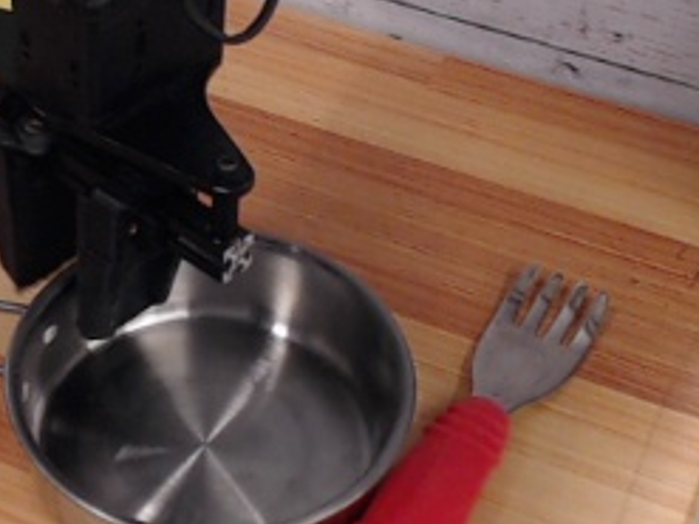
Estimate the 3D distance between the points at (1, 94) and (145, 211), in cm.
5.3
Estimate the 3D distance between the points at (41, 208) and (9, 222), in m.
0.01
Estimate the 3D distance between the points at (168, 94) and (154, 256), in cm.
4.6
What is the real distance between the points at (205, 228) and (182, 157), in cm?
1.9
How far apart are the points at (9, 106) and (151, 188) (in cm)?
4.8
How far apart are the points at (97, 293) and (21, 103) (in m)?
0.05
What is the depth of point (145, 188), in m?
0.40
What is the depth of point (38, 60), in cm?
40.0
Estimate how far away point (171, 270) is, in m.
0.44
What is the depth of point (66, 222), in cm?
45.6
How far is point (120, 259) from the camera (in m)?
0.41
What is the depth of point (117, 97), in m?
0.40
